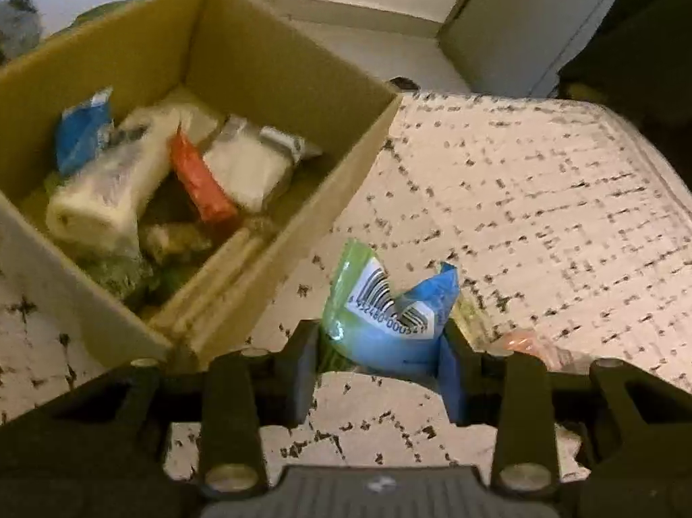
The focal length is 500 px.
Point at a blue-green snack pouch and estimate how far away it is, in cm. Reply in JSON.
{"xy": [371, 329], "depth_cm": 12.8}
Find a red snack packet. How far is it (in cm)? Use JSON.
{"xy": [217, 210], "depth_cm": 24.1}
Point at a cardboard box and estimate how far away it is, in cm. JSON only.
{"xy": [202, 37], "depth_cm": 30.0}
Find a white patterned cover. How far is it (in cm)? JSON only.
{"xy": [577, 238], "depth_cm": 41.9}
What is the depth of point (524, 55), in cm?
138.3
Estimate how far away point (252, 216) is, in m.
0.266
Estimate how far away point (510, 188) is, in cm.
43.1
